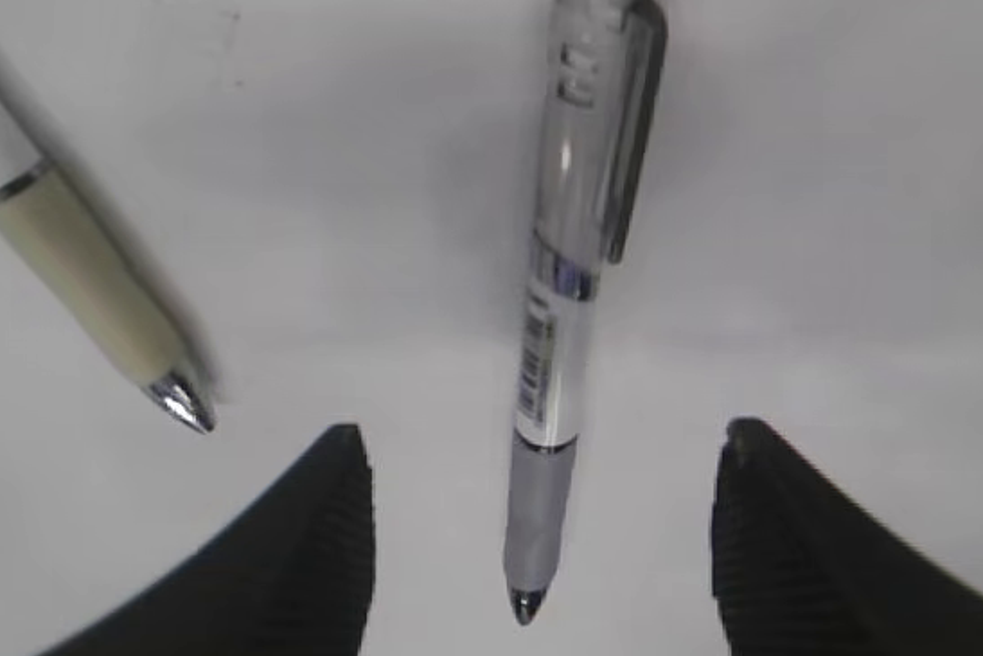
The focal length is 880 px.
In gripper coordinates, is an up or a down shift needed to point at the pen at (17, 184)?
up
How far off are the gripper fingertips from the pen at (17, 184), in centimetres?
approximately 8.7 cm
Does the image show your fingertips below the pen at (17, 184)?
yes
